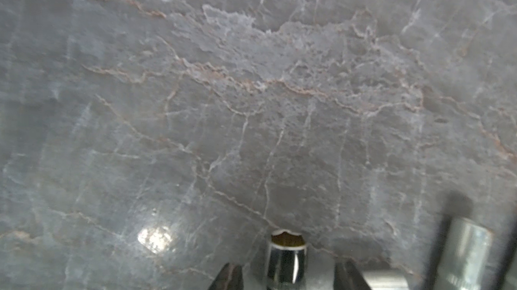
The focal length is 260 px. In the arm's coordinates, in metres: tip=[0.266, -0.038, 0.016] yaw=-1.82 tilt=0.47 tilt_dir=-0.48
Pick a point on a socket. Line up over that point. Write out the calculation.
Socket: pixel (285, 283)
Going straight down, the gripper lands at: (287, 273)
Gap right in the picture ≈ -0.002 m
Gap up in the picture ≈ -0.001 m
Picture right, in the arm's axes = (cos(yaw), sin(yaw)) = (cos(-1.82), sin(-1.82)) = (-0.247, -0.969)
Picture up, in the arm's axes = (-sin(yaw), cos(yaw)) = (0.969, -0.247)
Move = gap right · picture right + gap up · picture up = -0.002 · (-0.247, -0.969) + (-0.001) · (0.969, -0.247) = (0.000, 0.002) m
New position = tip + move = (0.266, -0.038) + (0.000, 0.002) = (0.266, -0.036) m
Length of the move = √(0.000² + 0.002²) = 0.002 m
Lined up already (within 0.02 m)? 0.002 < 0.02, so yes
